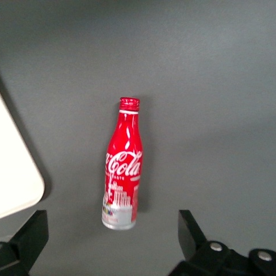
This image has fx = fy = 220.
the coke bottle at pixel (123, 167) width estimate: 5.1 centimetres
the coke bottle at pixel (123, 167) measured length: 18.7 centimetres
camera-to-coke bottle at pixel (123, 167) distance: 29.9 centimetres
